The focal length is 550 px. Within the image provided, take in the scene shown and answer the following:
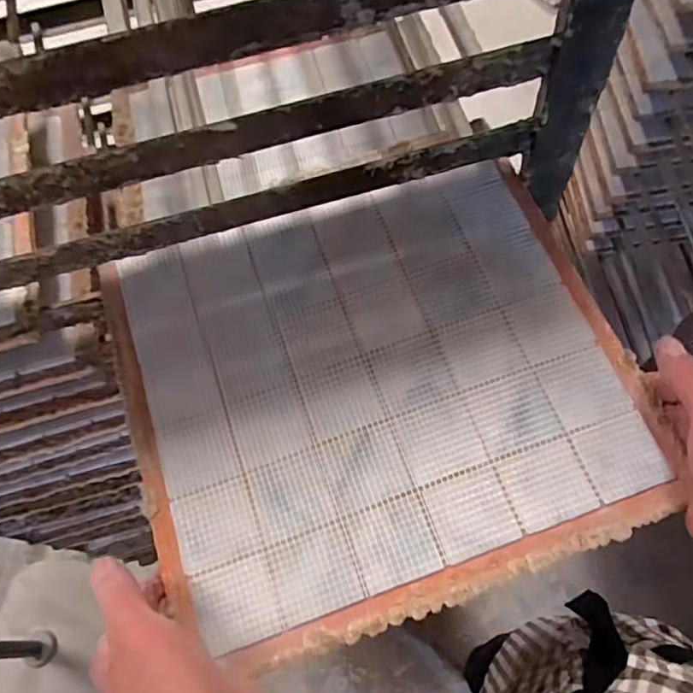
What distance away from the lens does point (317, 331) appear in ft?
1.325

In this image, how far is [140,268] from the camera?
45.0 centimetres

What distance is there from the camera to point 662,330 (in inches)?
44.32

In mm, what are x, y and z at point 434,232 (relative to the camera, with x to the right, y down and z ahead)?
(68, -84, 428)

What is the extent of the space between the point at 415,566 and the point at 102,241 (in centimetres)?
30.4

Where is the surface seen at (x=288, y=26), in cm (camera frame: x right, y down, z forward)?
(-2.8, -15.9, 30.1)

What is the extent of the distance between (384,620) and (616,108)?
112.9 cm

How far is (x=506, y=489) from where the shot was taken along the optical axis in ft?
1.093

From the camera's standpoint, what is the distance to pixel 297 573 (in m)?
0.328

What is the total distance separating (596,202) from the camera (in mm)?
1279

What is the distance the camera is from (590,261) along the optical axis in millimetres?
1369

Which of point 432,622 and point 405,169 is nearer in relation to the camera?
point 405,169

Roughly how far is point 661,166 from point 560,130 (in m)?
0.829

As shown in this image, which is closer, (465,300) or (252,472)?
(252,472)

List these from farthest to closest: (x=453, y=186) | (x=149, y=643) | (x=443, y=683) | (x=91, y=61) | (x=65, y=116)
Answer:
(x=443, y=683) > (x=65, y=116) > (x=453, y=186) > (x=91, y=61) > (x=149, y=643)

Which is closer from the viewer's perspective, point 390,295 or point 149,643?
point 149,643

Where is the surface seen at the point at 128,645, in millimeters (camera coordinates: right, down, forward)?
(-105, 146, 263)

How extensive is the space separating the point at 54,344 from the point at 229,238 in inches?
7.44

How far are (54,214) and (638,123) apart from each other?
101.3 centimetres

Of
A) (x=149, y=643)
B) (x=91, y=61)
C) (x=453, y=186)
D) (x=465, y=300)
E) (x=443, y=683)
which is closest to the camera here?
(x=149, y=643)

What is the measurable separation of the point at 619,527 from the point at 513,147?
27.8cm

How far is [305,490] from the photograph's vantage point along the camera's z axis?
351 millimetres

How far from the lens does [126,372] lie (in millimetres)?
411
